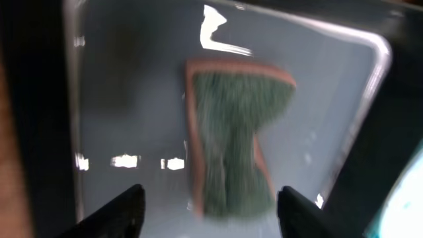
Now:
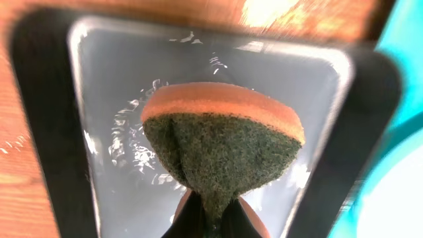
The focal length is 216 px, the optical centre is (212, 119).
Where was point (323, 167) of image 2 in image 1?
[357, 151]
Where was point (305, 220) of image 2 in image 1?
[334, 212]
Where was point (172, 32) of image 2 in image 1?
out of view
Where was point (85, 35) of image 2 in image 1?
out of view
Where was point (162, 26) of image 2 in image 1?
out of view
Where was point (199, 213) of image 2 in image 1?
on the gripper
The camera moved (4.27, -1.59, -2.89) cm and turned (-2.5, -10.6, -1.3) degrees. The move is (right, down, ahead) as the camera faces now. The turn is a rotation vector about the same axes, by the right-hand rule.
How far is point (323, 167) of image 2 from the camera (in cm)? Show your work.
In image 1: (357, 151)
Lens distortion: small
With the camera's turn undone = (357, 151) rotated by (2.5, 10.6, 1.3) degrees = (422, 150)
Disparity in x = 422 − 323 = 99 px
Pixels from centre = 422 − 212 = 210 px
Depth = (focal length × move right − pixels from centre × move ahead) ÷ disparity = (216 × 4.27 − 210 × (-2.89)) ÷ 99 = (922.32 − (-606.9)) ÷ 99 = 1529.22 ÷ 99 = 15.4 cm
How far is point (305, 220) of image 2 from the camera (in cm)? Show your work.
In image 1: (334, 212)
Lens distortion: small
With the camera's turn undone = (334, 212) rotated by (2.5, 10.6, 1.3) degrees = (388, 216)
Disparity in x = 388 − 305 = 83 px
Pixels from centre = 388 − 212 = 176 px
Depth = (focal length × move right − pixels from centre × move ahead) ÷ disparity = (216 × 4.27 − 176 × (-2.89)) ÷ 83 = (922.32 − (-508.64)) ÷ 83 = 1430.96 ÷ 83 = 17.2 cm
